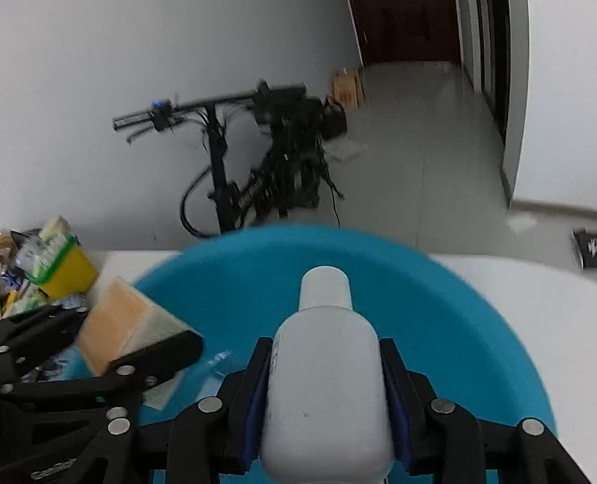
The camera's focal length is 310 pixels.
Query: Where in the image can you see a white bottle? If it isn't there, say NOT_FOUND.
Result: (329, 384)
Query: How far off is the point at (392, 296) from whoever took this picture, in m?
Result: 0.195 metres.
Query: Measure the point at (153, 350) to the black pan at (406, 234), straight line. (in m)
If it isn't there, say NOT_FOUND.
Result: NOT_FOUND
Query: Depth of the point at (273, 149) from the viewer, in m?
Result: 1.184 metres.
